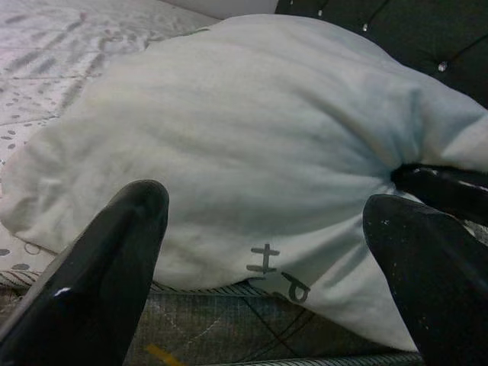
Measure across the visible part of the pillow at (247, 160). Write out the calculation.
Actual size ≈ 22.4 cm
Opposite edges: (208, 288), (292, 16)
Size in pixels = √((292 − 208)² + (288 − 16)²) = 285 px
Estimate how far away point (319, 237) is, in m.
0.194
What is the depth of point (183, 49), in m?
0.225
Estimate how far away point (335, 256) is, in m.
0.199
